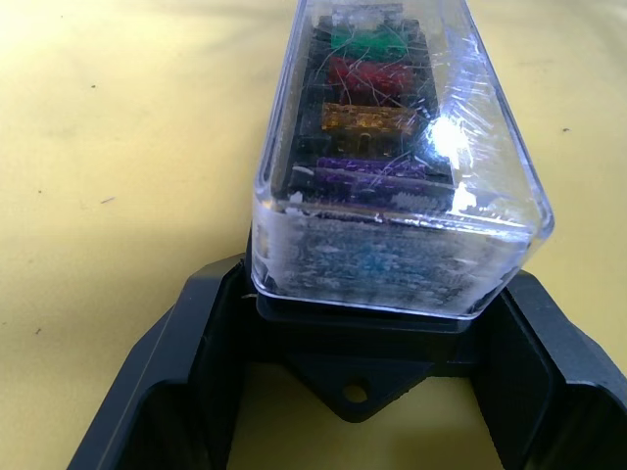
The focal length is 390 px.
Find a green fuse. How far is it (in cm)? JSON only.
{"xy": [382, 44], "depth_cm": 9.1}
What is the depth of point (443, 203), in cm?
6.0
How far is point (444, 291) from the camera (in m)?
0.067
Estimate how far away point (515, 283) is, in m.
0.073
